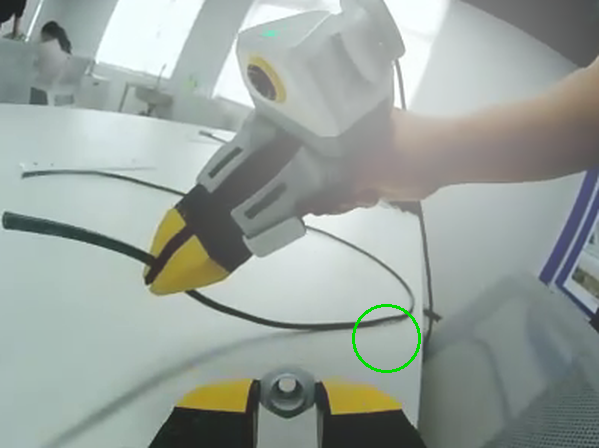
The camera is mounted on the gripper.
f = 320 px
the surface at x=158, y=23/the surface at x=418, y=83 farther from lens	The surface at x=158, y=23
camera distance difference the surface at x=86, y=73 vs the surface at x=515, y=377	243 centimetres
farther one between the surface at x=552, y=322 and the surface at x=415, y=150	The surface at x=552, y=322
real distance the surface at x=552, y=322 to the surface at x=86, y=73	398 centimetres
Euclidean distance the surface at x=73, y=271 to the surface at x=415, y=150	29 centimetres
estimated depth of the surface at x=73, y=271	23 centimetres
